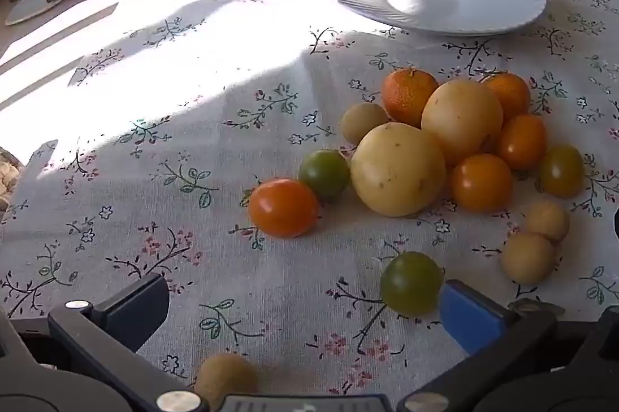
Q1. If the image's left-right axis were reversed, which side of the dark green tomato at x=412, y=277 would the orange tomato at x=283, y=208 be on: right or left?
A1. Right.

Q2. If a push sent the orange tomato at x=283, y=208 sliding away from the dark green tomato at x=412, y=277, which direction would it head from the camera's viewpoint, right or left?
A2. Left.

